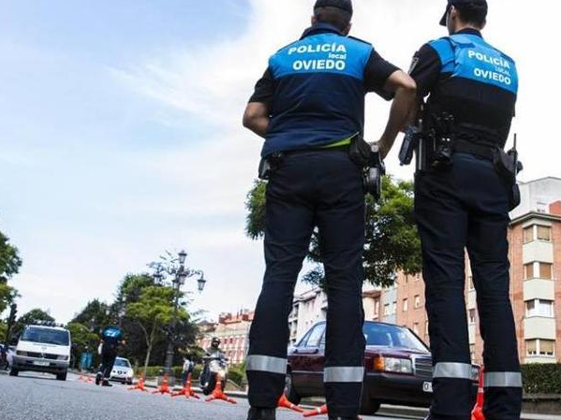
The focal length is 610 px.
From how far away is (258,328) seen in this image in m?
2.86

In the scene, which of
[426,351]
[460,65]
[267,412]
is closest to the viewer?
[267,412]

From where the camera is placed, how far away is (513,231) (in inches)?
1870

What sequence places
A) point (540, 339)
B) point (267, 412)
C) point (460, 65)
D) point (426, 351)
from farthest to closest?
point (540, 339)
point (426, 351)
point (460, 65)
point (267, 412)

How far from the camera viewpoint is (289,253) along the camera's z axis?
2957mm

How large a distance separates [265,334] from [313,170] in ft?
2.68

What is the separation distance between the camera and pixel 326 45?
3.29 metres

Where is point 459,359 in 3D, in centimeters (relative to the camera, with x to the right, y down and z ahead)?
(80, 67, 273)

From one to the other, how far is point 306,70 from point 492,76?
97cm

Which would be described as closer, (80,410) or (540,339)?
(80,410)

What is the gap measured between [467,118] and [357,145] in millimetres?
595

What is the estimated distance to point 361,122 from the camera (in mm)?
3240

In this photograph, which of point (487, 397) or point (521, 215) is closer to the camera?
point (487, 397)

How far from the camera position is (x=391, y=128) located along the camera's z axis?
10.5 ft

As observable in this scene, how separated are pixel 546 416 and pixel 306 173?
1431 centimetres

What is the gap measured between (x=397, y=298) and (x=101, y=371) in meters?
47.3

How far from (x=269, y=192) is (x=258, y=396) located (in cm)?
100

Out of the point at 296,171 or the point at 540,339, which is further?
the point at 540,339

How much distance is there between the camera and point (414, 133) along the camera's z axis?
3178mm

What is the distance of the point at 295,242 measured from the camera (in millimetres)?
2963

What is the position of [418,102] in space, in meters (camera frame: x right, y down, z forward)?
(0.73, -0.57, 3.27)

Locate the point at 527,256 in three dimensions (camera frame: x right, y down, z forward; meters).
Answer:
(18.11, 3.43, 45.17)

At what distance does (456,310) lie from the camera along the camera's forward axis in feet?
9.39
